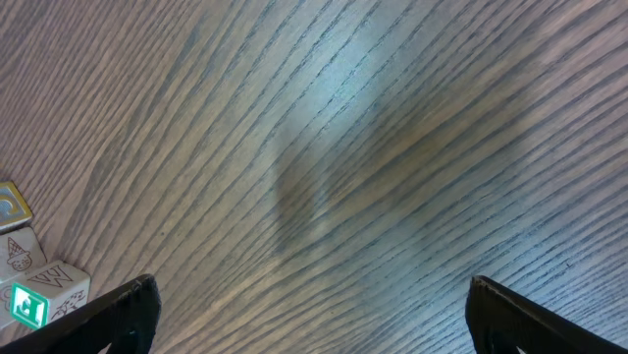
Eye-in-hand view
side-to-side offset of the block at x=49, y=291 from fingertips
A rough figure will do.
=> 7 inches to the left
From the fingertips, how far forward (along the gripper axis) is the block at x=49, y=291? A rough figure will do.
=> about 3 inches
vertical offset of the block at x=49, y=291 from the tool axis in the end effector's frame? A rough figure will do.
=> 3 inches down
